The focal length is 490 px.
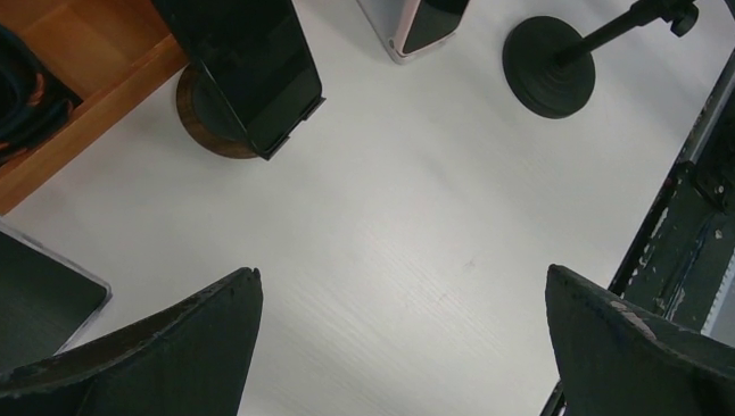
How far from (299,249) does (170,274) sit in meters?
0.097

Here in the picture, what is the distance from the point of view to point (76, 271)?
0.301 meters

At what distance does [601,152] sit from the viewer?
1.716 feet

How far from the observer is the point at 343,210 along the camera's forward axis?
0.423m

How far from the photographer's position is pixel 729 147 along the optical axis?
57.1 cm

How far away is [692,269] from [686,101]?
212mm

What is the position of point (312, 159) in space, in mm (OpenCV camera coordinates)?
(-46, -41, 423)

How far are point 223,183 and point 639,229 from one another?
17.37 inches

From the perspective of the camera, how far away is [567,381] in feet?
0.404

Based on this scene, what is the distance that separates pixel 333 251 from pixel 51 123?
212 mm

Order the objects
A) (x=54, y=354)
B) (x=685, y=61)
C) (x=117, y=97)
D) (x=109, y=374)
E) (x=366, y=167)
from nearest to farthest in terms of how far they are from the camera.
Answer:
(x=109, y=374)
(x=54, y=354)
(x=117, y=97)
(x=366, y=167)
(x=685, y=61)

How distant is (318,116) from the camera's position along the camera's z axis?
1.413ft

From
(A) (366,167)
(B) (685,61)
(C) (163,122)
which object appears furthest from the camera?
(B) (685,61)

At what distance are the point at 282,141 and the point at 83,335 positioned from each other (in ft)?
0.628

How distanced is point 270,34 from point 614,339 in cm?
28.0

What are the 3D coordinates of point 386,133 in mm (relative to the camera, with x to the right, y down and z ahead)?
(18, -67, 448)

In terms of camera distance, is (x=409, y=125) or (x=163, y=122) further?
(x=409, y=125)

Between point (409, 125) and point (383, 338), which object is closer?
point (383, 338)

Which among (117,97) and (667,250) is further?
(667,250)

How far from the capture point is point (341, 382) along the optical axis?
39.7 cm

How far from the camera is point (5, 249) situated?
24.7cm

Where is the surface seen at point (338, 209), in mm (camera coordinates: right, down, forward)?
(-24, 2, 422)

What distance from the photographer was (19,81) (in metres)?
0.305
